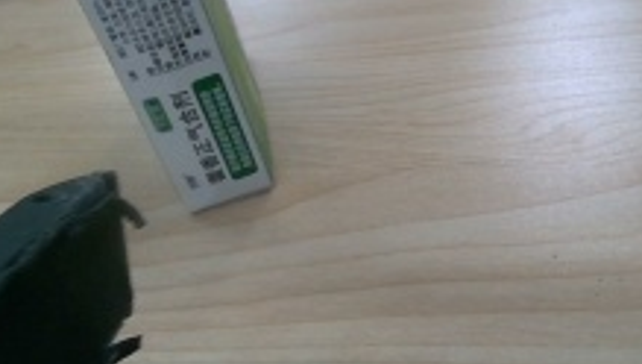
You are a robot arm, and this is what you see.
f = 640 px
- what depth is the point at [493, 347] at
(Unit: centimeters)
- Measured from the camera, the point at [493, 347] is 14.3 centimeters away.
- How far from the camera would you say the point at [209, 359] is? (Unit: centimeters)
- The point at [209, 359] appears at a camera distance of 15.9 centimeters.
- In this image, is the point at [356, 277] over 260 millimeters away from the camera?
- No
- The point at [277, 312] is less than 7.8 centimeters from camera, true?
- No
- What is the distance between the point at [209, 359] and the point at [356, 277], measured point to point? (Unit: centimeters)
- The point at [209, 359] and the point at [356, 277] sit about 4.2 centimeters from each other.
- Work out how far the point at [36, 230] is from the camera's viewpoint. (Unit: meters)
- The distance between the lens and the point at [36, 230] is 0.076 meters.
